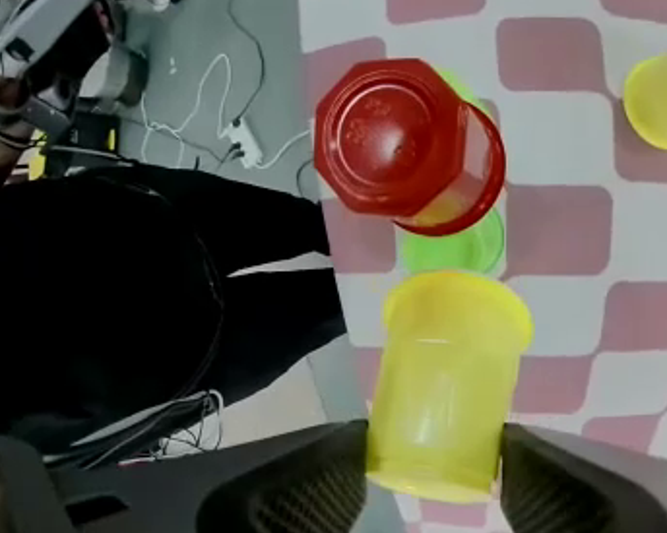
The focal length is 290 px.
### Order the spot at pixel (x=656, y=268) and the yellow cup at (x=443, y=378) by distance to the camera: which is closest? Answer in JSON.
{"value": "yellow cup at (x=443, y=378)"}

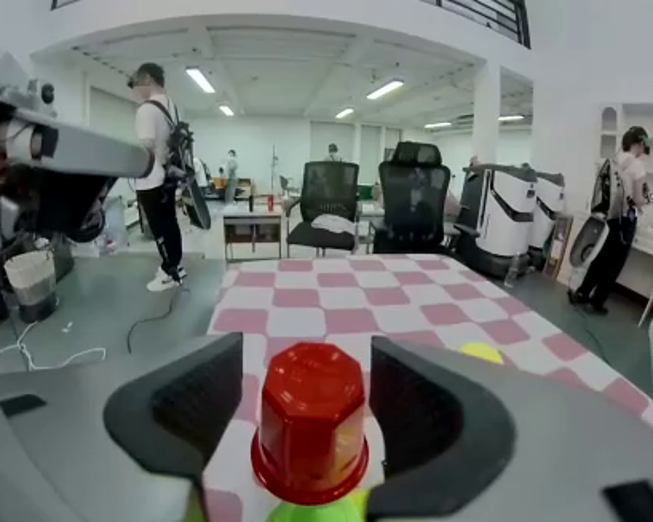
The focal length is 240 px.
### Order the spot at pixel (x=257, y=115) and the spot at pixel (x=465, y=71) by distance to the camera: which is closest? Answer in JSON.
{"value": "spot at pixel (x=465, y=71)"}

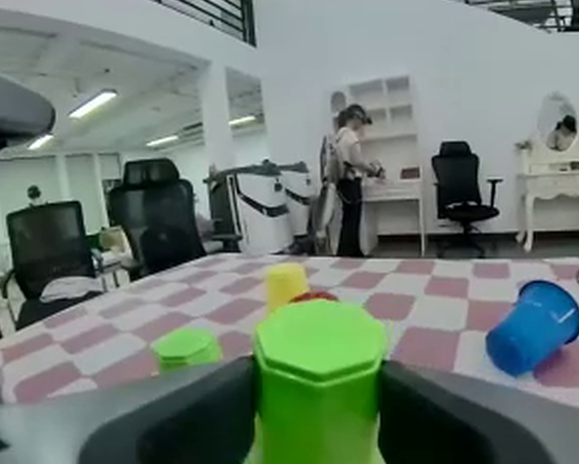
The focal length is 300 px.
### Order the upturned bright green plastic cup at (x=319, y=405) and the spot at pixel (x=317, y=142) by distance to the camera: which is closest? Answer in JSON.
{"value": "upturned bright green plastic cup at (x=319, y=405)"}

